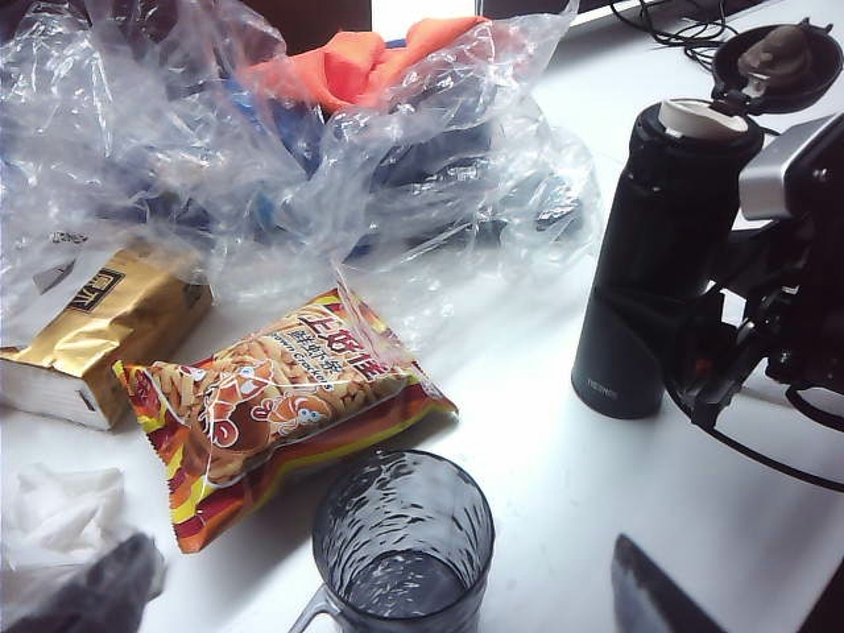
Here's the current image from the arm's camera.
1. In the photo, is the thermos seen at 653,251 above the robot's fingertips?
yes
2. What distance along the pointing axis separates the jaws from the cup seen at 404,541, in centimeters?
15.7
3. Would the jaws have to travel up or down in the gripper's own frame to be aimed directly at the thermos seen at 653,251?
down
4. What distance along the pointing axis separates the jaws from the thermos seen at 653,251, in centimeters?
23.4
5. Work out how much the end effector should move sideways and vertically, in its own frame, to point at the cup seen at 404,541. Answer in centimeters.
0.8 to the left and 17.9 down
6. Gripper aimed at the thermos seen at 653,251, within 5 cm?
no
